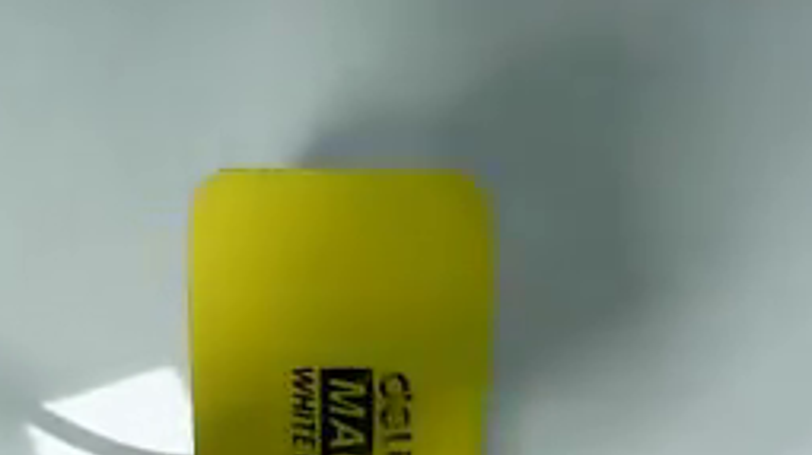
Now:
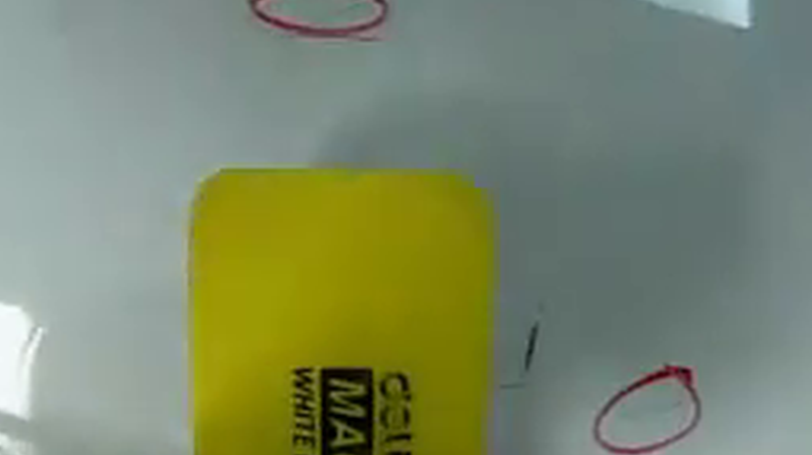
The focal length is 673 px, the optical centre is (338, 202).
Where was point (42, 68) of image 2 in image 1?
out of view
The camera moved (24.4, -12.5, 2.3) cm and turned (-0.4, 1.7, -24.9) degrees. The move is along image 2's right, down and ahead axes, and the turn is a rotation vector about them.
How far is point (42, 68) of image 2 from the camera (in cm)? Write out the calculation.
Same point in image 1: out of view, so can't triangulate
Depth by eye ≈ 16.9 cm
